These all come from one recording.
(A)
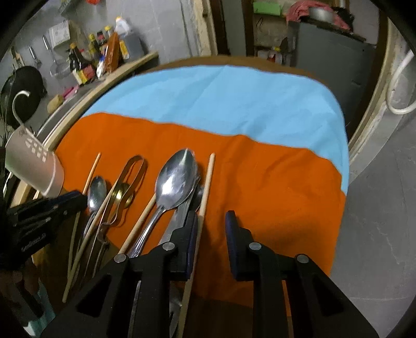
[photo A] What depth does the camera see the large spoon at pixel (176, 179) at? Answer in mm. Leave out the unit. 132
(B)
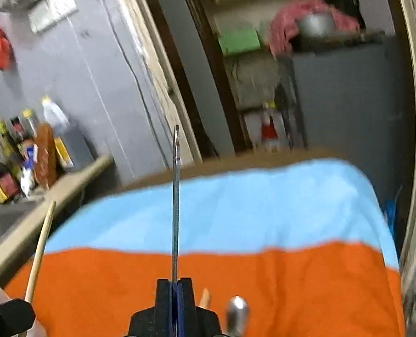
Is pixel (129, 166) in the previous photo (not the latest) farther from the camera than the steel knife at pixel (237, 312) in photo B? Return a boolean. False
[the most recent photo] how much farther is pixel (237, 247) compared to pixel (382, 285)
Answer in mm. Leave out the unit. 89
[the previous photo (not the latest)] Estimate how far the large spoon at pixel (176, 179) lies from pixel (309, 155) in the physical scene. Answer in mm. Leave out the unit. 133
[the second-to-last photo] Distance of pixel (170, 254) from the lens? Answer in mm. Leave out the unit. 71
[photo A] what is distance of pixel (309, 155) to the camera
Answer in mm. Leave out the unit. 139
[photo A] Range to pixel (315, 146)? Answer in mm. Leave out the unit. 143
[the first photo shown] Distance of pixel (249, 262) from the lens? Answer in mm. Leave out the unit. 67
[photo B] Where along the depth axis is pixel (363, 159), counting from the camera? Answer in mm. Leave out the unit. 1037
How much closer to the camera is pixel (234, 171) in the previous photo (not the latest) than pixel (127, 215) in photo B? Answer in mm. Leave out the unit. 272
